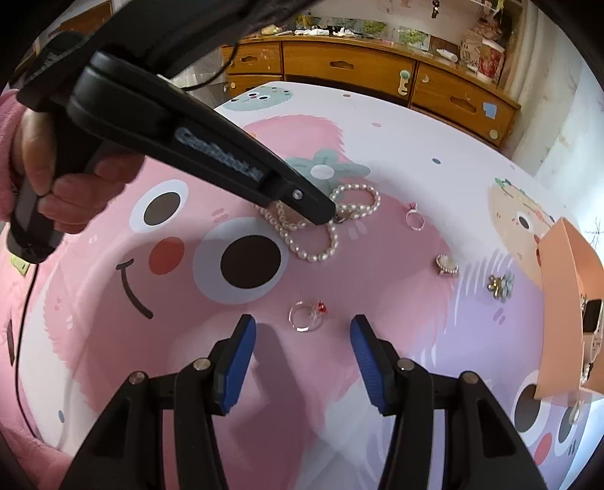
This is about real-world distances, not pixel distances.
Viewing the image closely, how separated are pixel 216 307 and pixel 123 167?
9.7 centimetres

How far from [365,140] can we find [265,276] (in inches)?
7.40

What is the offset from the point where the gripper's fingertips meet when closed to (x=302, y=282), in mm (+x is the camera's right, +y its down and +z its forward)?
(-2, -22, 12)

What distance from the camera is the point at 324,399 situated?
4.19 inches

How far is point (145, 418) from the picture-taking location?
4.3cm

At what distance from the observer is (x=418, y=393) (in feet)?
0.200

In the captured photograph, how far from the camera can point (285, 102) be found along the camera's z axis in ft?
0.935

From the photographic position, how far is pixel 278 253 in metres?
0.153

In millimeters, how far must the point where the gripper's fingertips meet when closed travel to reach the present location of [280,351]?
22

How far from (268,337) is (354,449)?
8.2 centimetres

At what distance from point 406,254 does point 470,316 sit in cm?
6.5

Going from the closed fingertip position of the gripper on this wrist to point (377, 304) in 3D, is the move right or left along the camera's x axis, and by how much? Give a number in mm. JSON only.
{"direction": "right", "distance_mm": 43}

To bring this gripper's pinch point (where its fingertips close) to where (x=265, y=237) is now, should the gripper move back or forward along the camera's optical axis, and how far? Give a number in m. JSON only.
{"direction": "forward", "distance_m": 0.031}

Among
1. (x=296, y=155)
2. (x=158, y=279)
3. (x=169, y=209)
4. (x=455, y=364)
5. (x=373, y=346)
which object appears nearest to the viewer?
(x=373, y=346)

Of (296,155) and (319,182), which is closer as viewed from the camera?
(319,182)

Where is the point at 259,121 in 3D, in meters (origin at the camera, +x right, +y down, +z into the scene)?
(-0.055, -0.175, 0.252)

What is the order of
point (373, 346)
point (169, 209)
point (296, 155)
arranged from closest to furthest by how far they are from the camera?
point (373, 346) → point (169, 209) → point (296, 155)

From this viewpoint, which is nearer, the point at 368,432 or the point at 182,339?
the point at 368,432

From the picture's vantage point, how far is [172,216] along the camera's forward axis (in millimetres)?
174

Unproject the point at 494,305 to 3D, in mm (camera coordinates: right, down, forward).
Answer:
(143, 35, 126)

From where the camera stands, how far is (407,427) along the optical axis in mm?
48

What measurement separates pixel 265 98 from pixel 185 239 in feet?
0.916

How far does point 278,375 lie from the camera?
11.4cm

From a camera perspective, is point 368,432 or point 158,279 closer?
point 368,432

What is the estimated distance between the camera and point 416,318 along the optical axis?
127 mm

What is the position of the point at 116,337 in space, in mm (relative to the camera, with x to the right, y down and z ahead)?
(-137, 57, 120)

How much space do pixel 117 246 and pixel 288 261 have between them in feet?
0.529
